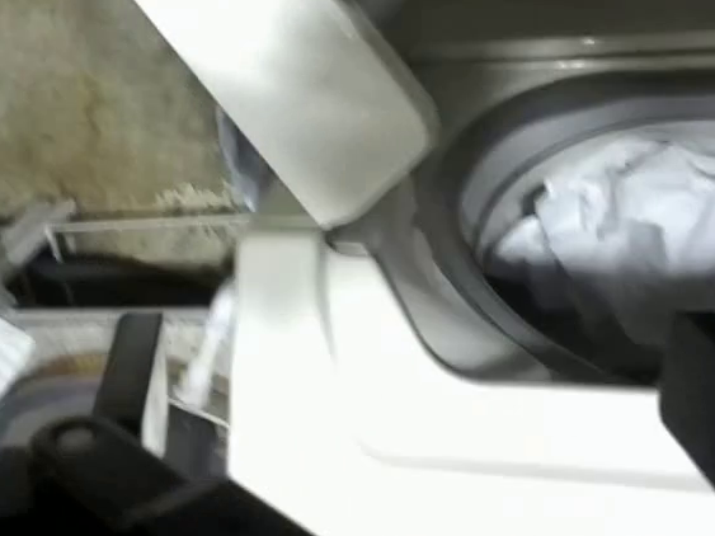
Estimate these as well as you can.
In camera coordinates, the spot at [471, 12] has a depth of 109.8 centimetres.
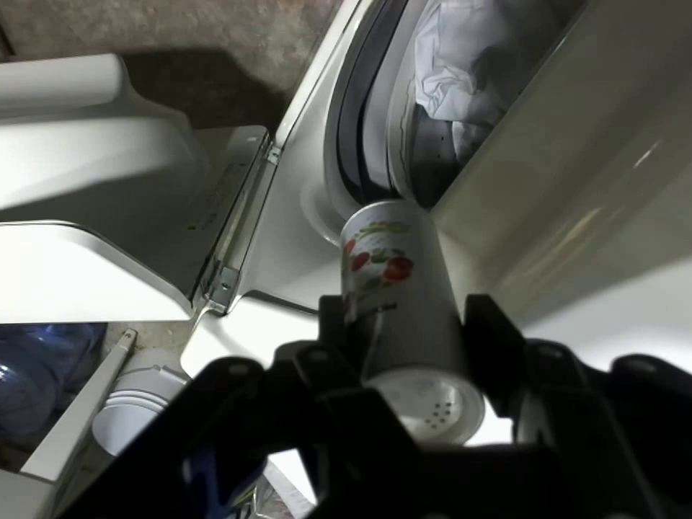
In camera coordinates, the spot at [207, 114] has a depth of 124.8 centimetres.
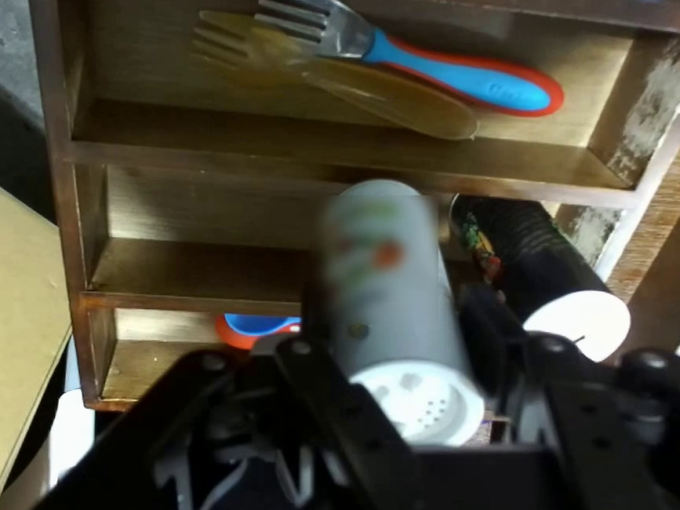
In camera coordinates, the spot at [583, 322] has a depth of 22.1 centimetres.
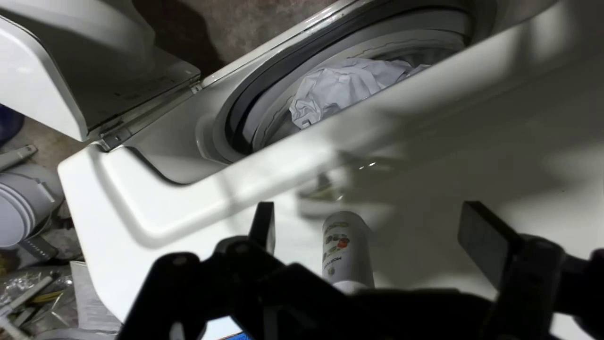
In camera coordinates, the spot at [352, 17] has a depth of 71.4 centimetres.
